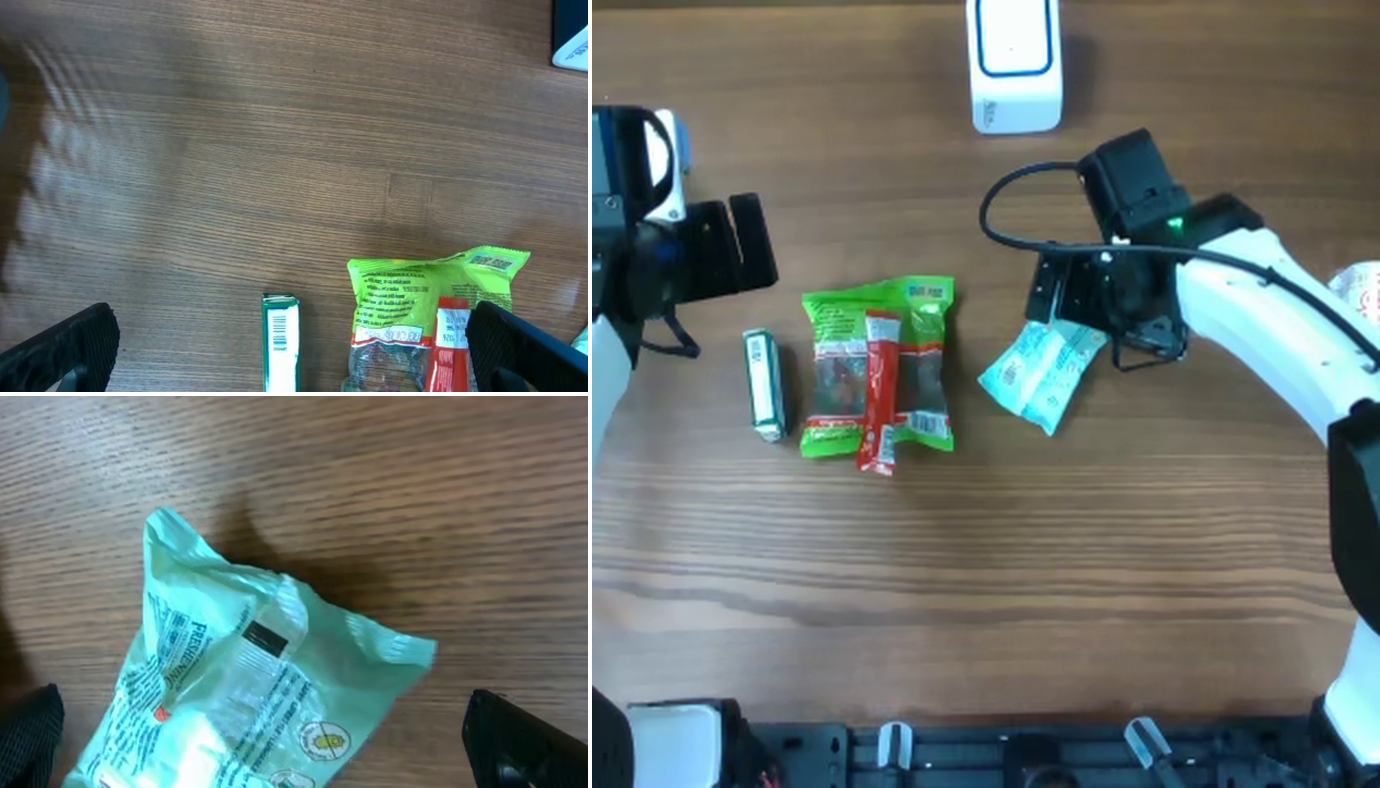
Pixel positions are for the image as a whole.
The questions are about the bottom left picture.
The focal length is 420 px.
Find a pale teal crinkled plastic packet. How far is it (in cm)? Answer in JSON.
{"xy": [240, 685], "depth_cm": 9.9}
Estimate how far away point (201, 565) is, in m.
0.115
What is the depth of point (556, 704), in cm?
11.8
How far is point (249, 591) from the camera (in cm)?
10.7
